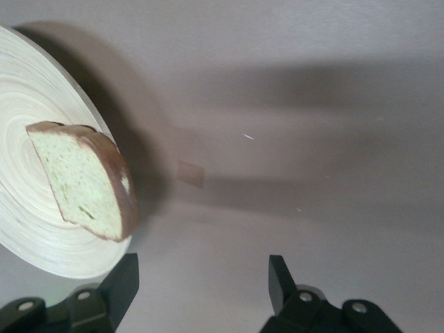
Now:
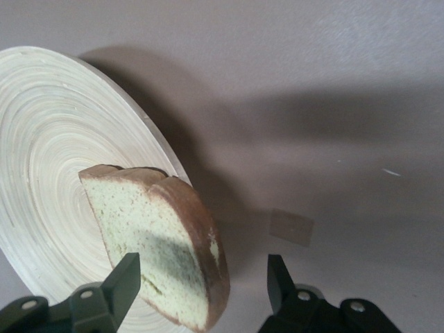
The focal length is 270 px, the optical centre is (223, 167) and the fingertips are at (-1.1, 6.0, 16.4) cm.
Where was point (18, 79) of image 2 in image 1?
out of view
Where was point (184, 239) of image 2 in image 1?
[103, 175]
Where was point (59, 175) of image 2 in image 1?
[7, 128]
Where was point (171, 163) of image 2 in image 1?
[97, 122]
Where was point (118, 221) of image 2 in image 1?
[60, 166]
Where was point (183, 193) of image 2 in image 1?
[103, 144]
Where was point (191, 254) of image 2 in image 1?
[109, 185]
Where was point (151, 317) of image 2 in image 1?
[91, 243]
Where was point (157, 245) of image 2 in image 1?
[88, 181]
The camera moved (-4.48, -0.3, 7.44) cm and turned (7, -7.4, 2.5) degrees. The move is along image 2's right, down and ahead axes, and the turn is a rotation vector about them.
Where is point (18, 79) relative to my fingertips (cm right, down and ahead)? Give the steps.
In image 1: out of view, so can't triangulate
Estimated depth ≈ 21.5 cm
Right of the camera ≈ -16.6 cm
Down from the camera ≈ -7.1 cm
Offset = (right, down, depth) - fingertips = (-16.6, -7.1, 21.5) - (-1.1, 6.0, 16.4) = (-15.5, -13.1, 5.1) cm
Would closing now pinch that exact spot? no
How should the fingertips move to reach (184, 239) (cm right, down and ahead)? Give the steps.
In image 1: (103, 175)
Lens distortion: small
With the camera's turn undone = (103, 175) rotated by (-7, 7.4, -2.5) degrees = (143, 212)
Parallax in x = 143 - 184 = -41 px
Pixels from centre = 143 - 223 = -80 px
Depth = (focal length · move right - pixels from centre · move ahead) / parallax = (270 · (-4.48) - (-80) · 7.44) / (-41) = (-1209.6 - (-595.2)) / (-41) = -614.4 / (-41) = 15.0 cm
Right of the camera = (x - centre x) · depth / focal length = (184 - 223) · 15.0 / 270 = -2.2 cm
Down from the camera = (y - centre y) · depth / focal length = (239 - 167) · 15.0 / 270 = 4.0 cm
Offset = (right, down, depth) - fingertips = (-2.2, 4.0, 15.0) - (-1.1, 6.0, 16.4) = (-1.1, -2.0, -1.4) cm
Would closing now pinch that exact spot? no
